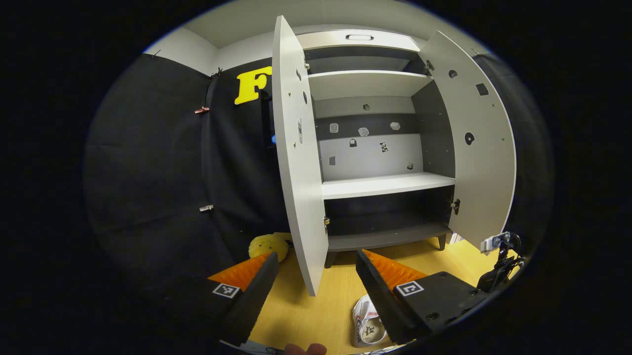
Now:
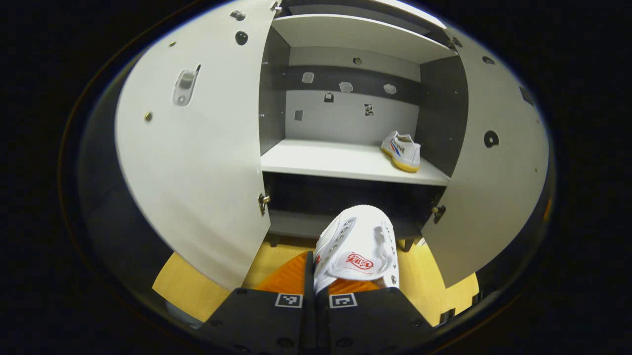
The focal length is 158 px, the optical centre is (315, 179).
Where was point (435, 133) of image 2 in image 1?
[435, 152]
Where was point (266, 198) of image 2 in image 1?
[327, 220]
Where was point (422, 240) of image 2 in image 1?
[454, 236]
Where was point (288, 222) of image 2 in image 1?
[342, 241]
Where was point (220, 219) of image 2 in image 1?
[311, 225]
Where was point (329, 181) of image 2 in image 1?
[365, 209]
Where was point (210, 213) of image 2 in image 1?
[308, 218]
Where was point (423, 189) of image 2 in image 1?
[439, 195]
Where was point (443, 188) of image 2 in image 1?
[453, 186]
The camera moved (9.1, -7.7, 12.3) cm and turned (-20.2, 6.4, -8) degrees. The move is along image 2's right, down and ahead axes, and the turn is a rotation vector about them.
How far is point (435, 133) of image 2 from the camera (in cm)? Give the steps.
Match in image 1: (435, 152)
Lens distortion: too large to triangulate
Estimated depth ≈ 36.0 cm
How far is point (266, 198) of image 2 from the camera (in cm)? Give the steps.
Match in image 1: (327, 220)
Lens distortion: too large to triangulate
Estimated depth ≈ 35.7 cm
